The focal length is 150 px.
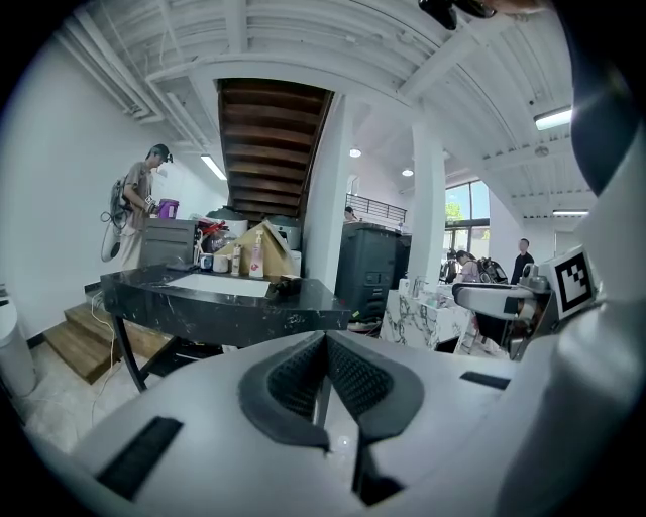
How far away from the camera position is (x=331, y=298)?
2.038 ft

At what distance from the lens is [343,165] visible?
45.42 inches

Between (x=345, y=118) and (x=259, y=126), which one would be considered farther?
(x=259, y=126)

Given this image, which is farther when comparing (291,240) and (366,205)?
(366,205)

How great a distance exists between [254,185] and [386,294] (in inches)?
94.94

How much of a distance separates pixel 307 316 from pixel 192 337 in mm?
398

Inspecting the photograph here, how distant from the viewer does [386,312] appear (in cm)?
111.3

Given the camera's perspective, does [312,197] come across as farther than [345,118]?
Yes

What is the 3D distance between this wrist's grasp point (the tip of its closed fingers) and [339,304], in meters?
0.465

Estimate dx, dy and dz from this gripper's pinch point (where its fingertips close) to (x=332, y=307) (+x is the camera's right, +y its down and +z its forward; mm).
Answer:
(24, 117, 405)

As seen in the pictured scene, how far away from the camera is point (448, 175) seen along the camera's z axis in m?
4.148

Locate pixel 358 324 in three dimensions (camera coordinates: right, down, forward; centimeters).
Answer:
(32.3, 60.6, 131.0)

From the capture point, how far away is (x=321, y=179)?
179.6 cm

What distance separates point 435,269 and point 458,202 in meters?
6.075

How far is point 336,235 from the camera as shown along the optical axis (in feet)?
3.933

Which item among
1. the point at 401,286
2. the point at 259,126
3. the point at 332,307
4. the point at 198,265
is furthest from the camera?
the point at 259,126

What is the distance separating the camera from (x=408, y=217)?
6383 millimetres

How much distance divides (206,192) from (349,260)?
12.765 feet

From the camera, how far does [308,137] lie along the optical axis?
167.0 centimetres

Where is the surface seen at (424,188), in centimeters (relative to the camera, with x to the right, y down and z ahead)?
(99.7, -69.5, 126.8)

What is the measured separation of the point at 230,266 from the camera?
0.819 meters

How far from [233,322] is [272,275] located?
1.661 feet

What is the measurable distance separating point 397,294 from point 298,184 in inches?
86.49

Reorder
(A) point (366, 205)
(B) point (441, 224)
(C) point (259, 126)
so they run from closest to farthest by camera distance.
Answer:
(B) point (441, 224)
(C) point (259, 126)
(A) point (366, 205)

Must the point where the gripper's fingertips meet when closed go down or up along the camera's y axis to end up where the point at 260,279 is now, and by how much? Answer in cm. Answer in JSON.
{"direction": "down", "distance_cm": 5.9}

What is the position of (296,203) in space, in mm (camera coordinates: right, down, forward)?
(-483, -980, 2595)

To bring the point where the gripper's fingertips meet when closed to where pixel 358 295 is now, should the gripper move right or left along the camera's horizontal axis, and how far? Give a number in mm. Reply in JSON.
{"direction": "right", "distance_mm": 309}
